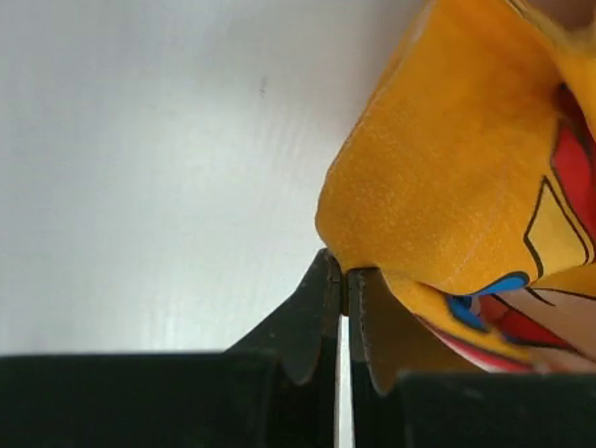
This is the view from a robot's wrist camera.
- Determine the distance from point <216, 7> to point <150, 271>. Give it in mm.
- Close to 107 mm.
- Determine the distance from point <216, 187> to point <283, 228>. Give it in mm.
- Close to 32 mm.
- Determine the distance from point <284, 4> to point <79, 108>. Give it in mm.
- Close to 75 mm.
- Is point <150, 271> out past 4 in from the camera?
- Yes
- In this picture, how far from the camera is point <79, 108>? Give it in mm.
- Maybe 175 mm.
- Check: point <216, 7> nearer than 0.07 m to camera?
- No
